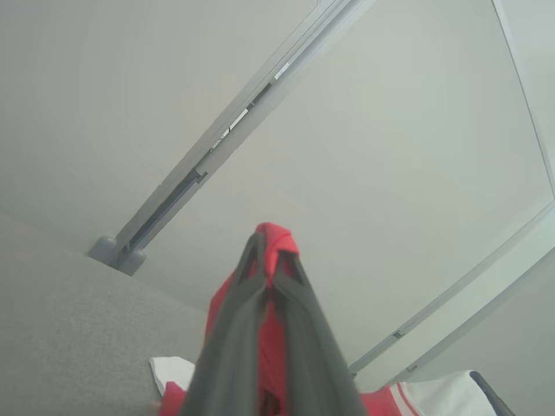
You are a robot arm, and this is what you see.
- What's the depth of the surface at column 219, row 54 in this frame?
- 51.3 centimetres
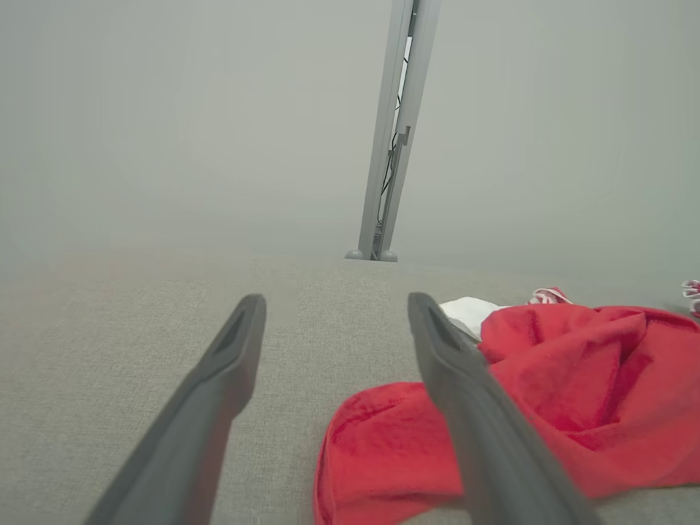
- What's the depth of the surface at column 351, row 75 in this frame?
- 60.2 centimetres
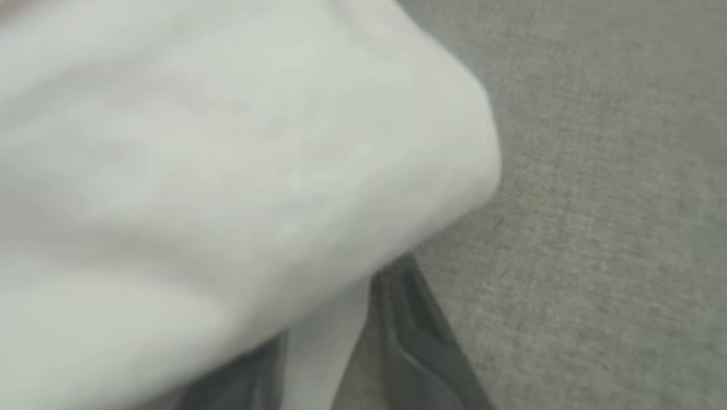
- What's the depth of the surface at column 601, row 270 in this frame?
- 9.7 centimetres
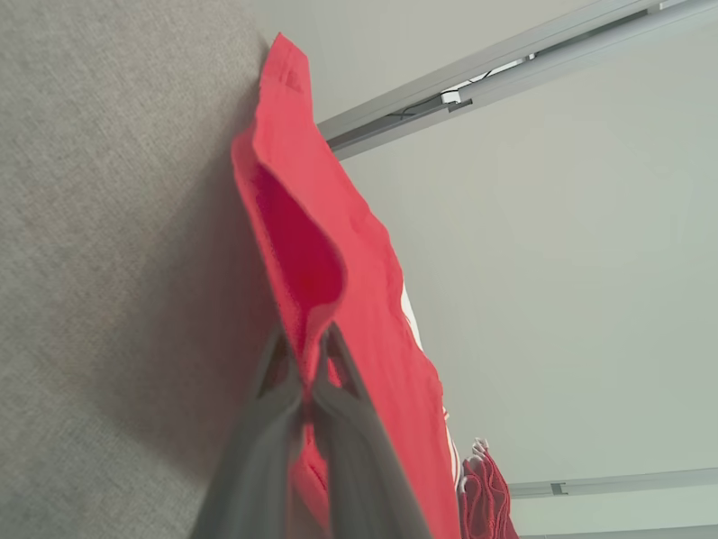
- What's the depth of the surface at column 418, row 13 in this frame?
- 59.8 centimetres
